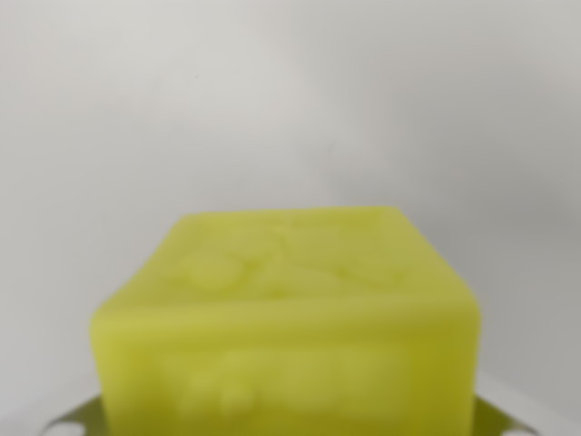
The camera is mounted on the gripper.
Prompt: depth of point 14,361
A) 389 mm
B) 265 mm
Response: B) 265 mm

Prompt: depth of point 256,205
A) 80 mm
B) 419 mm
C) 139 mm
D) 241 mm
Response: D) 241 mm

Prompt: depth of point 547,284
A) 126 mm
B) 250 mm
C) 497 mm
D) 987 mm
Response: B) 250 mm

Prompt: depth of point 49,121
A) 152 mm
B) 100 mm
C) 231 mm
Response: C) 231 mm

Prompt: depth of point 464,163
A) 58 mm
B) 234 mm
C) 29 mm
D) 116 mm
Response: B) 234 mm

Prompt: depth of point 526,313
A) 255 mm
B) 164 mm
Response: A) 255 mm

